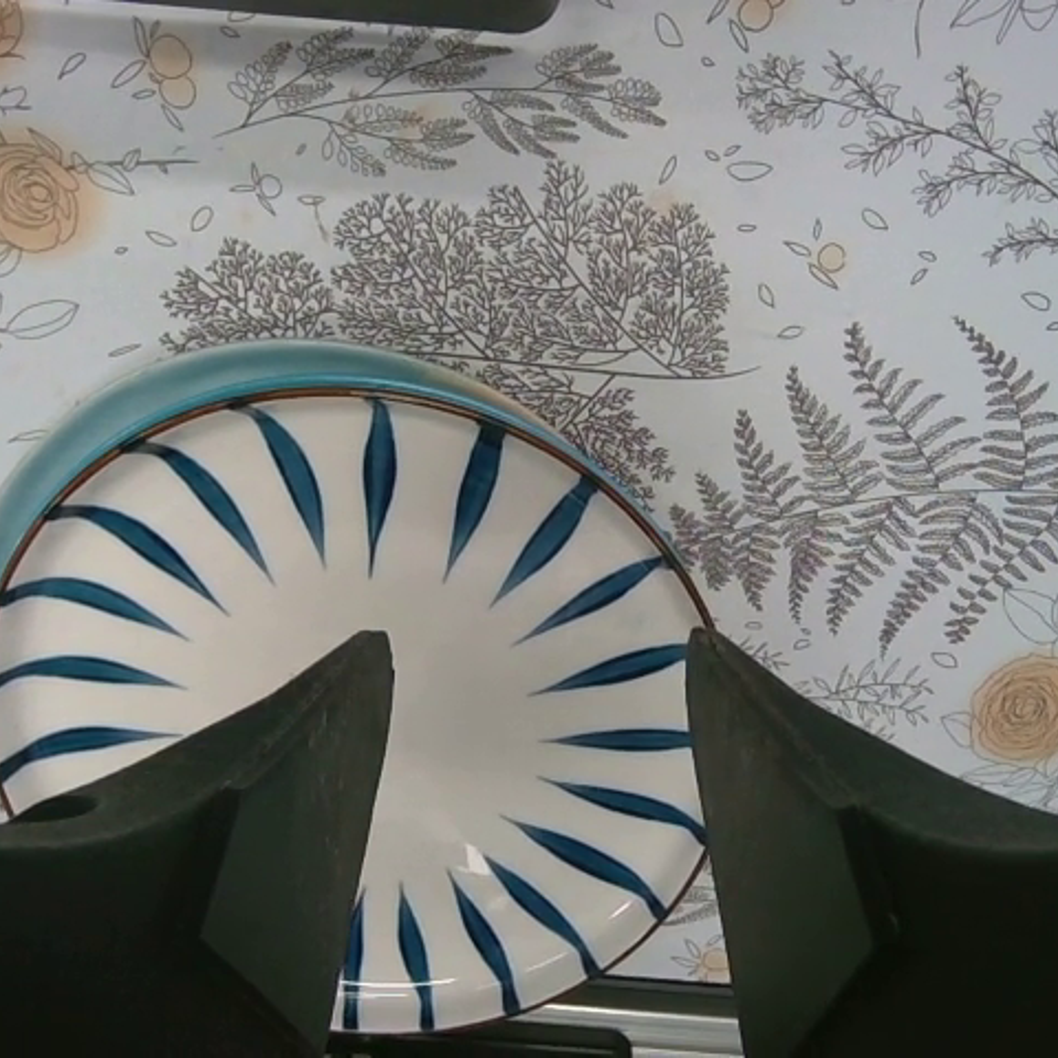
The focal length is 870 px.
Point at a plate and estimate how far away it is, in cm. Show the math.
Location: (287, 497)
Opposite edges: (32, 454), (685, 890)
Span in the image = sqrt((685 - 32)**2 + (890 - 454)**2) = 785 px
Actual span ~ 21.6 cm
Depth = focal length * actual span / span in the image = 870 * 21.6 / 785 = 23.9 cm
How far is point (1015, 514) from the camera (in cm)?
25.5
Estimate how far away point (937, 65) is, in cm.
21.5
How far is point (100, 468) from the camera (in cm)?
20.6
